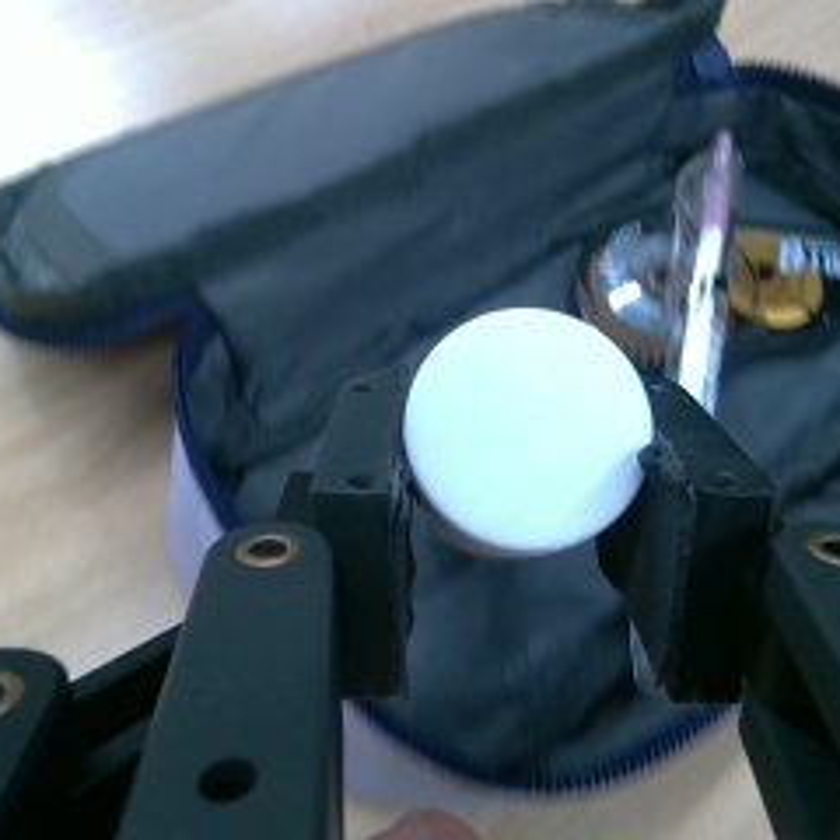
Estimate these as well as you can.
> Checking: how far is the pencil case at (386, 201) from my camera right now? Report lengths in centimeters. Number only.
18.2
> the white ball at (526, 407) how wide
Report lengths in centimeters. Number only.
2.9
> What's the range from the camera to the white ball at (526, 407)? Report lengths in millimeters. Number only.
92
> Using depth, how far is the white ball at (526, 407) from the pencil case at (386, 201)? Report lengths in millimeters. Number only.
105
